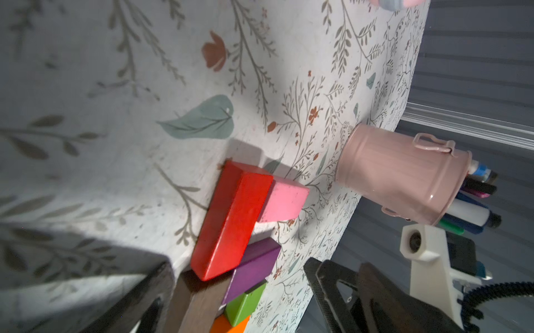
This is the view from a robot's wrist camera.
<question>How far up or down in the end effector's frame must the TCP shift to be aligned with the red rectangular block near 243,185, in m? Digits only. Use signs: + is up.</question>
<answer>0.038</answer>
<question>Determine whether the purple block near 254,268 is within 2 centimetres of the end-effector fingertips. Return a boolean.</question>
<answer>False</answer>
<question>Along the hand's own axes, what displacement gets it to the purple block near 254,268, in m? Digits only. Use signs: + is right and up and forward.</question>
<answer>(-0.009, -0.039, 0.030)</answer>
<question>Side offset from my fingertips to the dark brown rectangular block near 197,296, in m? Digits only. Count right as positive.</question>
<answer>-0.036</answer>
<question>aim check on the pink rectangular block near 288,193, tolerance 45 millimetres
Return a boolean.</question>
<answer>True</answer>
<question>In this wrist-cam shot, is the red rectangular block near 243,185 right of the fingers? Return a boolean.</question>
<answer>False</answer>
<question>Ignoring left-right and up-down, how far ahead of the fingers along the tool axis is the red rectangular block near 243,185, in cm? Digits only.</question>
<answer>1.6</answer>
